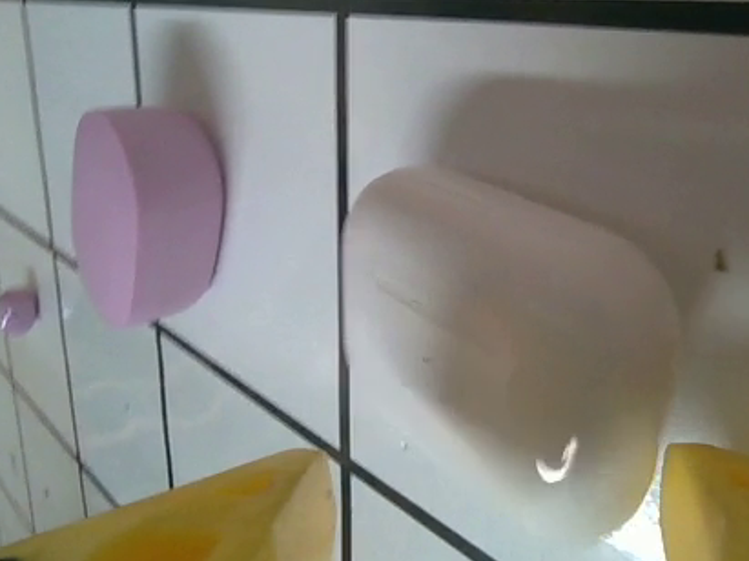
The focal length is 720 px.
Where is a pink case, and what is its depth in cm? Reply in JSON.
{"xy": [146, 170], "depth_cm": 16.6}
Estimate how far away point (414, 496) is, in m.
0.147
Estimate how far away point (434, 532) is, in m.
0.145
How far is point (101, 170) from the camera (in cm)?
17.5
